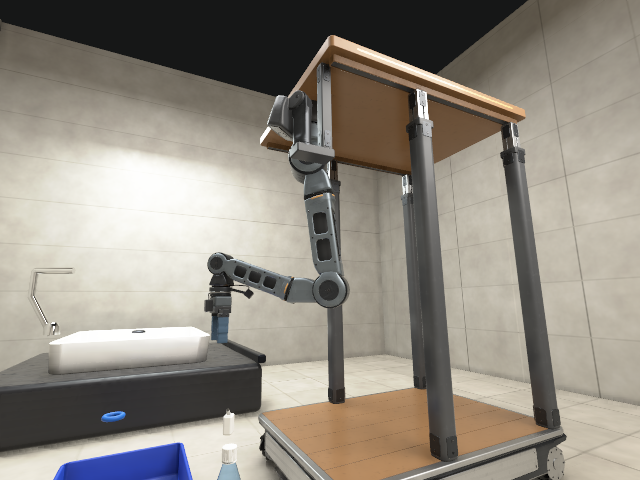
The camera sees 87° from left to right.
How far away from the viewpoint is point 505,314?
7.255 feet

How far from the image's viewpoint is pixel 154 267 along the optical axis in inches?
98.50

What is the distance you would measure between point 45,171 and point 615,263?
3.48 metres

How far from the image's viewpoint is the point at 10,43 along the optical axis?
233.8cm

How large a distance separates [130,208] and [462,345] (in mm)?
2665

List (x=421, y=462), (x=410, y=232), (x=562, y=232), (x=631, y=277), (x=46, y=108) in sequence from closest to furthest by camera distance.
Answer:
1. (x=421, y=462)
2. (x=410, y=232)
3. (x=631, y=277)
4. (x=562, y=232)
5. (x=46, y=108)

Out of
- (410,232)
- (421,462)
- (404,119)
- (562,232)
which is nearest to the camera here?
(421,462)

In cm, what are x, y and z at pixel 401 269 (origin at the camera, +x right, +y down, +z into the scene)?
(76.6, 27.7, 315.9)

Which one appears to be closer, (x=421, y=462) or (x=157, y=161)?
(x=421, y=462)

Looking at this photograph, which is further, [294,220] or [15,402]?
[294,220]

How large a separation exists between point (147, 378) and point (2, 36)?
104.06 inches

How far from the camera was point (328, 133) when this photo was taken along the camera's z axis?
826mm

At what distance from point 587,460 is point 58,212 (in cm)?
303.3

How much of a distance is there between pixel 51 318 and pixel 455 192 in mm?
2984

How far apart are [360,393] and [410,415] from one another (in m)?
0.86

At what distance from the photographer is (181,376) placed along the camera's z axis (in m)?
1.44

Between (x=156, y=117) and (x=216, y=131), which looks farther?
(x=216, y=131)

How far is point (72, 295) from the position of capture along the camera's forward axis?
225.1 centimetres

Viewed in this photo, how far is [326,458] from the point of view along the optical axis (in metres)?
0.78

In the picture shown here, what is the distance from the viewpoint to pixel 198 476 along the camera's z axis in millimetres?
991

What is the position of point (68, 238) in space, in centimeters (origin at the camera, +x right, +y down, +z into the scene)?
(-171.7, -1.0, 229.5)

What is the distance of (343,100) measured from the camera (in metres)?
1.03

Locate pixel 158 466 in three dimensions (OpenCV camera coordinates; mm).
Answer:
(-470, 659, 978)
